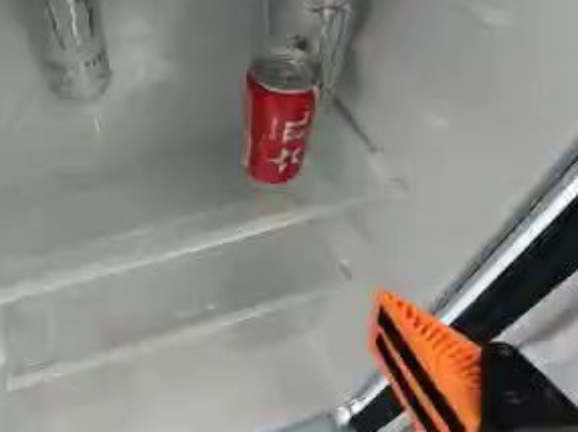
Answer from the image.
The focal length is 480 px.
- silver can pixel: (324, 3)
- the red can depth value (metres): 0.371
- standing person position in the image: not in view
- fridge shelf (x, y): (118, 217)
- the spot at (152, 63) depth estimate (metres): 0.531
